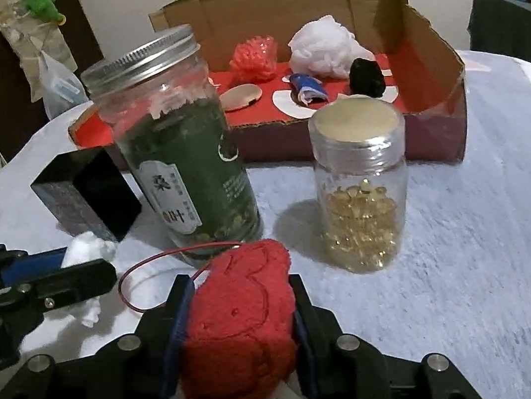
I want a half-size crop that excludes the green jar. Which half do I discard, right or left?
Left.

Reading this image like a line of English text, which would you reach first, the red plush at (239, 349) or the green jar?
The green jar.

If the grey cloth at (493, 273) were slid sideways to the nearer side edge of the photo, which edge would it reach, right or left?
Right.

